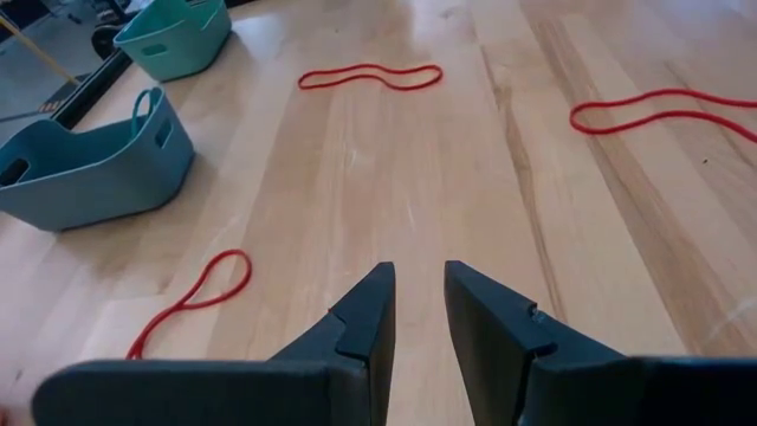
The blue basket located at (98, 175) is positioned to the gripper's left.
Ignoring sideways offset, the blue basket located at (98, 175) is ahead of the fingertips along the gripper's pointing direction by 16.8 cm.
